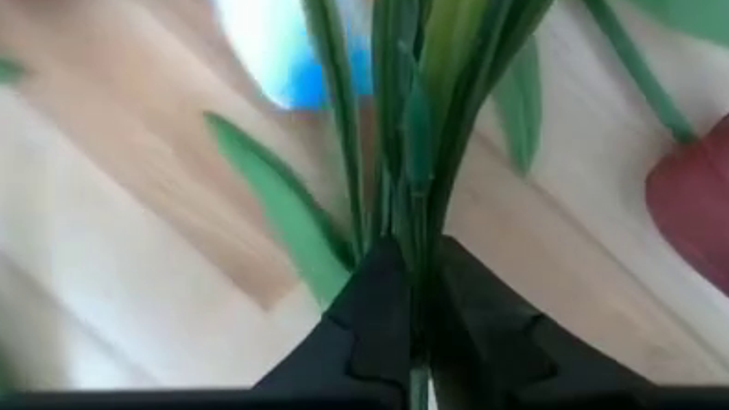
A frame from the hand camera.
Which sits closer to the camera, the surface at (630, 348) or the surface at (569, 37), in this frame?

the surface at (569, 37)

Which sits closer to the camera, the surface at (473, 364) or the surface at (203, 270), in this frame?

the surface at (473, 364)

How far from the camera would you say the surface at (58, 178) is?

17.3 centimeters

